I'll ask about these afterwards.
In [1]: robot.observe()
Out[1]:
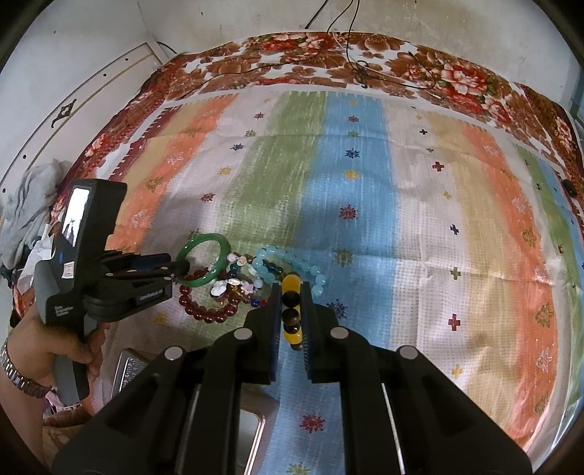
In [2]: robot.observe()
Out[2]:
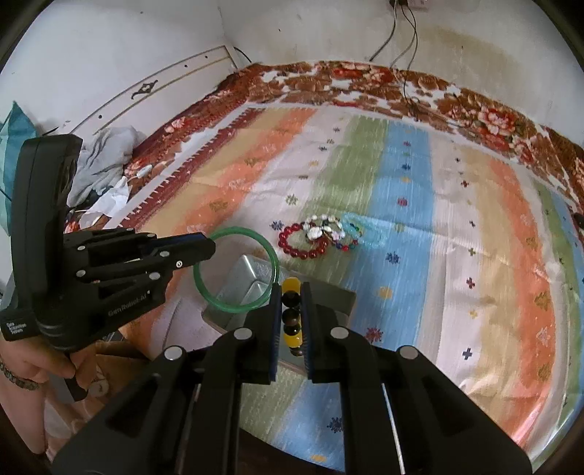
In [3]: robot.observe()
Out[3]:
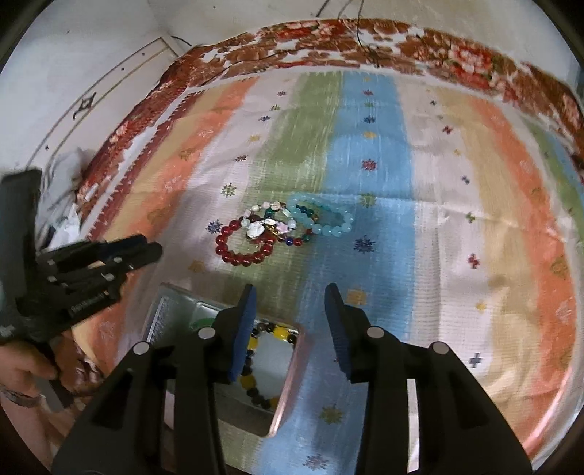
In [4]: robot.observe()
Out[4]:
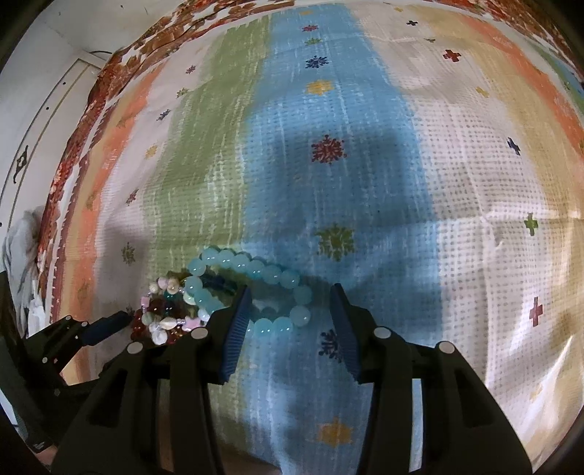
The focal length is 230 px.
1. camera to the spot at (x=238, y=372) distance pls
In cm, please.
~11.9 centimeters
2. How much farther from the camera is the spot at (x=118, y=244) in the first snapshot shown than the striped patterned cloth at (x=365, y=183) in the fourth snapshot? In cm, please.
16.5 centimeters
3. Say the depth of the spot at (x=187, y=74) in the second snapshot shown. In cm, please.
~79.9 centimeters
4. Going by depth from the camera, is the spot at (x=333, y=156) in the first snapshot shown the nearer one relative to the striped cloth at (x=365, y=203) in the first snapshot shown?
no
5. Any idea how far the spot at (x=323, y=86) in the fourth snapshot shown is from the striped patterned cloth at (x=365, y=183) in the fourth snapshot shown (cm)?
~9.5 centimeters
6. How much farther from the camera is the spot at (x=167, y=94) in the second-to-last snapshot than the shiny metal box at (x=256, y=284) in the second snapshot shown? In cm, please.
31.1 centimeters
